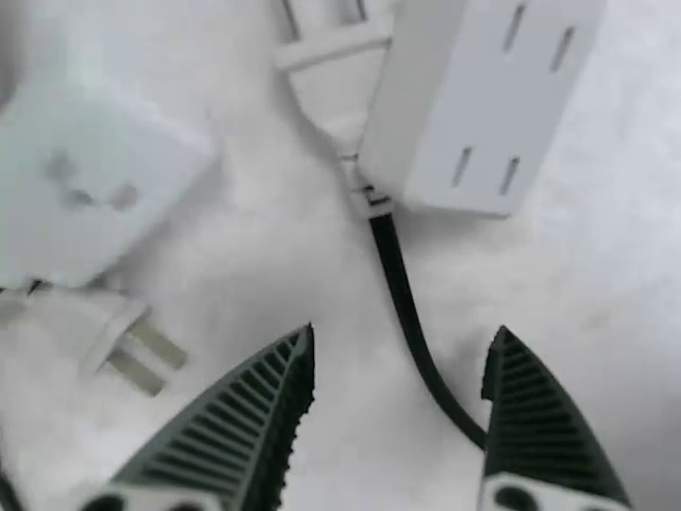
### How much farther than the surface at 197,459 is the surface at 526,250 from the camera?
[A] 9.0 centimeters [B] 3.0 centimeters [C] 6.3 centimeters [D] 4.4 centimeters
B

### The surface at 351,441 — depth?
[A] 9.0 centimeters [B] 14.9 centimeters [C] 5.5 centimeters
B

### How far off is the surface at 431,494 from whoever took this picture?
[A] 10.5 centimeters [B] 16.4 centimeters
B

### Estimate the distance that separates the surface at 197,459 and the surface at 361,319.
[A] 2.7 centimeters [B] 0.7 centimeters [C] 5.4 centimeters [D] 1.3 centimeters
C

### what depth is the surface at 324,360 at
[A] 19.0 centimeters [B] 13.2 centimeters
B

